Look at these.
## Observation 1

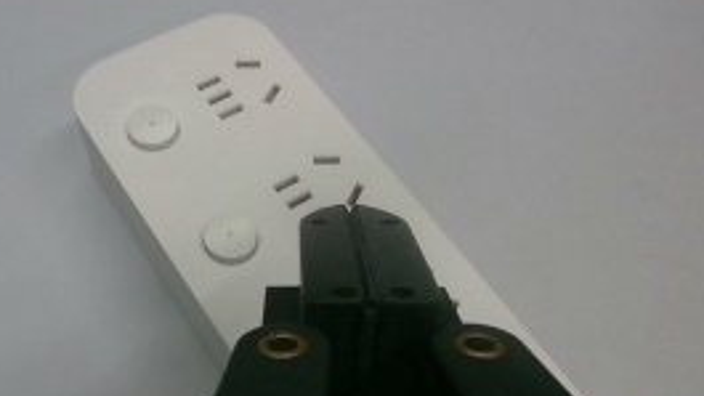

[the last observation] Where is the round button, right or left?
left

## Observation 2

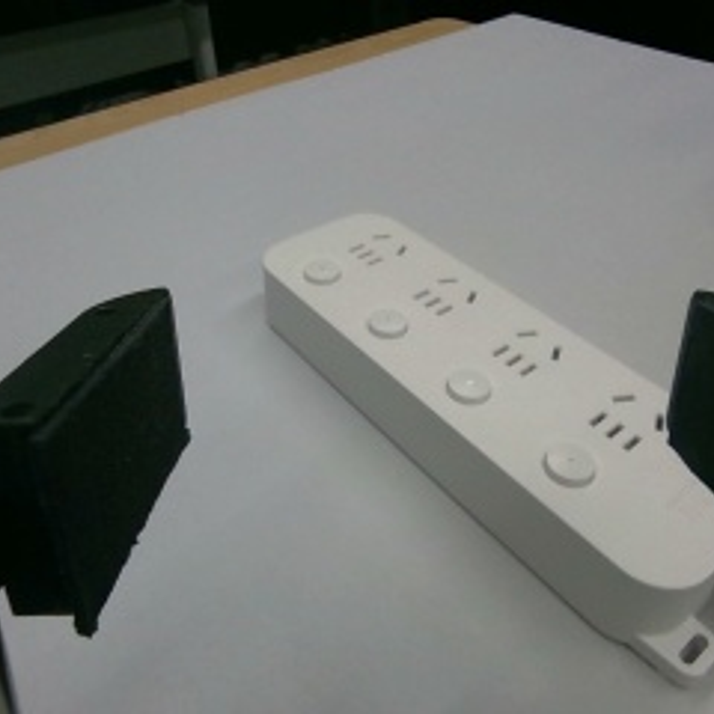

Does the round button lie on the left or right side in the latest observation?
right

